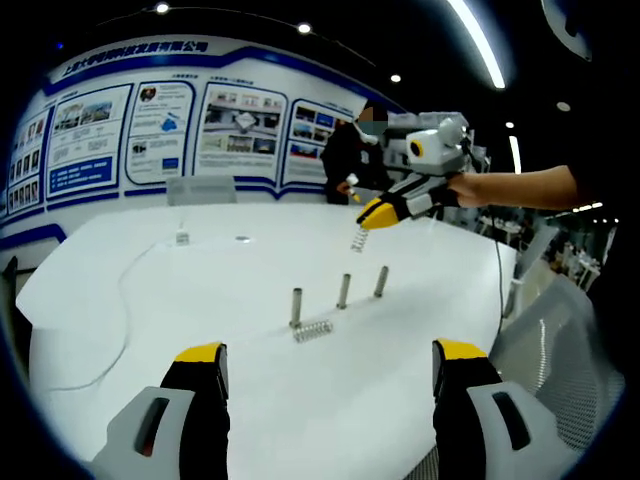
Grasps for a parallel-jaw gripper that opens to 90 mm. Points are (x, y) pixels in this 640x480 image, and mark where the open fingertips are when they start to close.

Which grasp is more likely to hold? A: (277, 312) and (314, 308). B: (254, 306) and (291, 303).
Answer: A

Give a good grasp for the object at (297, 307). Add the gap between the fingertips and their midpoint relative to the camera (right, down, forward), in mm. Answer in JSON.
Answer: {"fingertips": [[283, 308], [308, 310]], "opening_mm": 33, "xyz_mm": [-39, 84, 263]}

